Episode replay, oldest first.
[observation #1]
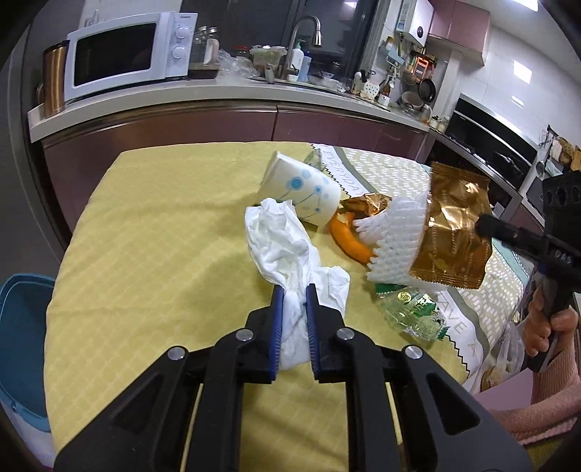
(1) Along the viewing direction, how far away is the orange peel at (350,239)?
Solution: About 22.0 cm.
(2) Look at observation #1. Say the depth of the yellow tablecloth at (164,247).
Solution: About 17.2 cm.
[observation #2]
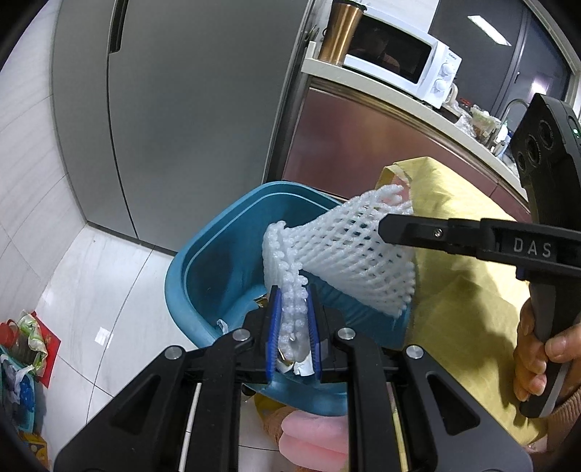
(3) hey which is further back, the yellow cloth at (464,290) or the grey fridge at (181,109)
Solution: The grey fridge.
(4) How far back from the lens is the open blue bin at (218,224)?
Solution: About 18.7 cm.
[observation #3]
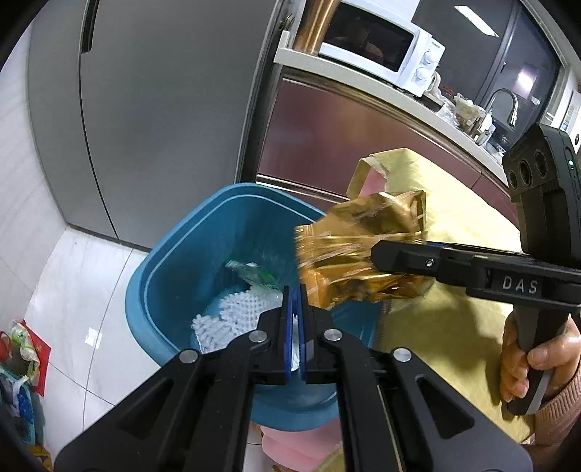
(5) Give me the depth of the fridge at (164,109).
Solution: About 37.8 cm.
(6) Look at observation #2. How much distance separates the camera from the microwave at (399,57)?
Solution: About 48.6 cm.
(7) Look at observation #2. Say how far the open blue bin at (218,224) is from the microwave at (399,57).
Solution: About 75.0 cm.
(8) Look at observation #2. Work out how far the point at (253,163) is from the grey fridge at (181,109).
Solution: About 22.7 cm.
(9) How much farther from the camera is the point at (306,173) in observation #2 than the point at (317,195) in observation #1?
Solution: 42.4 cm.
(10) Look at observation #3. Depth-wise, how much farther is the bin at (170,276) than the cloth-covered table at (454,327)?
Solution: About 4.9 cm.
